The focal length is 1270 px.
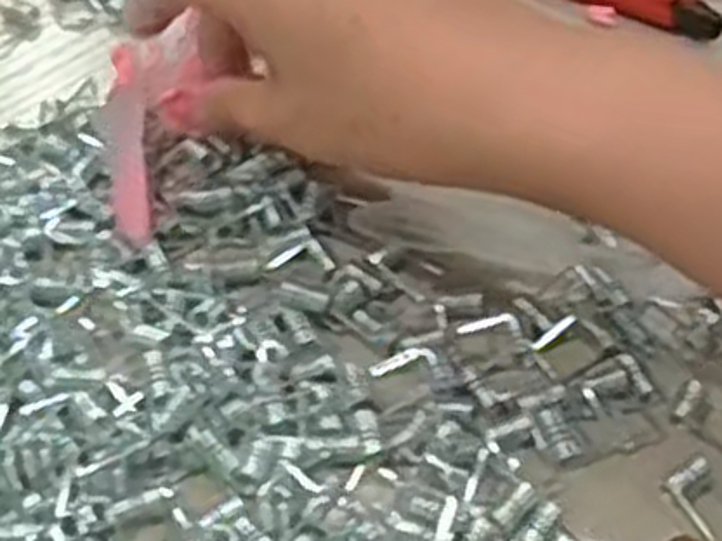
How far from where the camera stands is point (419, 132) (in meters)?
0.310

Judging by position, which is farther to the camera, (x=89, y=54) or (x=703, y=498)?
(x=89, y=54)

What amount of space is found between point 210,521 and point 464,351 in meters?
0.086

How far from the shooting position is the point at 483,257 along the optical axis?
14.56 inches

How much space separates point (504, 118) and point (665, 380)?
0.091 m

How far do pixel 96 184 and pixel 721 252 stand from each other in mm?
182

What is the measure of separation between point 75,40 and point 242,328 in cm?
14.3

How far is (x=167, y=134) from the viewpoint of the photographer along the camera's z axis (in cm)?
38.9

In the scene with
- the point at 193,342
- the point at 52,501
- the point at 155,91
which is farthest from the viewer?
the point at 155,91

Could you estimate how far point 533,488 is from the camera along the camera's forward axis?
1.041 feet

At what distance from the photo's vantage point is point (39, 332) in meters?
0.335

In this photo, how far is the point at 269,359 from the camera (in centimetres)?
33.6

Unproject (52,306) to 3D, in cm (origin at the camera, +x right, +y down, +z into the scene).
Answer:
(-8.4, 1.0, 34.2)

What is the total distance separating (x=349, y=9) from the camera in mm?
310

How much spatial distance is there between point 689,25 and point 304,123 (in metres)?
0.176

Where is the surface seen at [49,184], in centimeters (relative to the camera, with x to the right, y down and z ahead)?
(-9.4, -2.6, 37.5)

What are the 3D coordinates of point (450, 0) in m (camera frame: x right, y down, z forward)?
(0.022, -0.066, 0.309)

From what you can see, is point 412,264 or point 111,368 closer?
point 111,368

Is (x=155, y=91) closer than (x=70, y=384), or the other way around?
(x=70, y=384)

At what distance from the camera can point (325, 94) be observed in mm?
315

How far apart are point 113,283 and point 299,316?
0.053 m

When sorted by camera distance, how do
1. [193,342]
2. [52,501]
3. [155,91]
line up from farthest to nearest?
[155,91]
[193,342]
[52,501]

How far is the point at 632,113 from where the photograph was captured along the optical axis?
0.288 m
